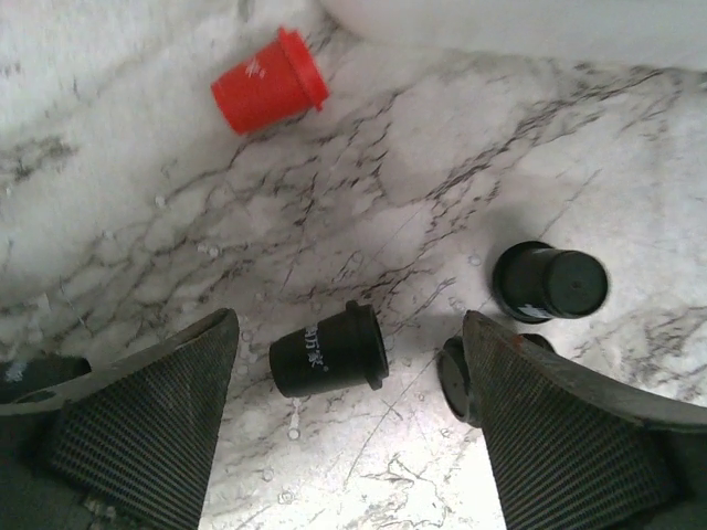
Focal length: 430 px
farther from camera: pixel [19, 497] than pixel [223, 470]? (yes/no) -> no
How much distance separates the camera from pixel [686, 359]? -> about 20.0 cm
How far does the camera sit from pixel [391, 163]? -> about 20.1 cm
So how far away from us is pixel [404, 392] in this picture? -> about 19.3 cm
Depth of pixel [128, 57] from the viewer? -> about 19.9 cm
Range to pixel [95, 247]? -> about 19.1 cm
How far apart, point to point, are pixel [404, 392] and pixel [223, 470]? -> about 8.6 cm
